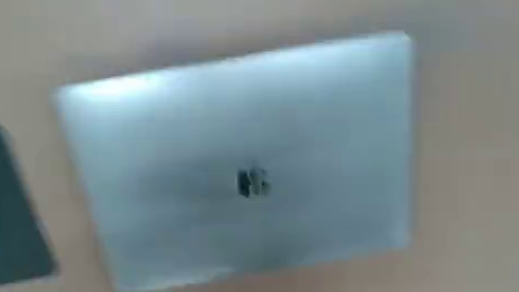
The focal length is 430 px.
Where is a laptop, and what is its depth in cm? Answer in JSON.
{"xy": [262, 161], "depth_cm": 40.2}
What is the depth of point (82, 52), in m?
0.36
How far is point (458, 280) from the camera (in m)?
0.48
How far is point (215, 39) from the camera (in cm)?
36.8
